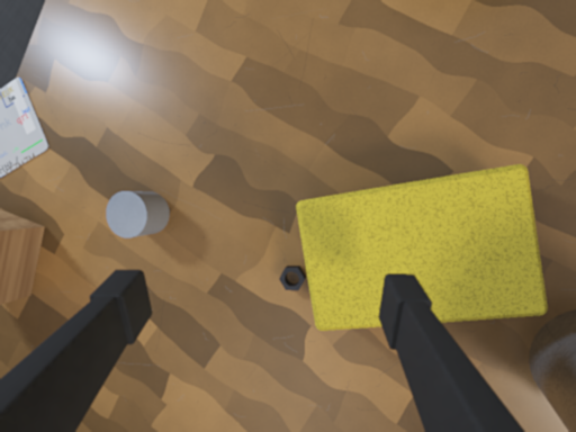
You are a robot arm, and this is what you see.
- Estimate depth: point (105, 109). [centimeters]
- 19.6 cm or so.
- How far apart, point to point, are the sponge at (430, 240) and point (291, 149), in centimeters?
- I'd say 8.7 cm.
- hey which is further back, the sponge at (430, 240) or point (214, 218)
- My answer is point (214, 218).
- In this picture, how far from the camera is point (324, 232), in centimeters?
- I'd estimate 14.0 cm.
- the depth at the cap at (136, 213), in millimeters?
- The cap at (136, 213) sits about 171 mm away.
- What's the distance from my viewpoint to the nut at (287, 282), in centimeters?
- 17.3 cm, roughly.
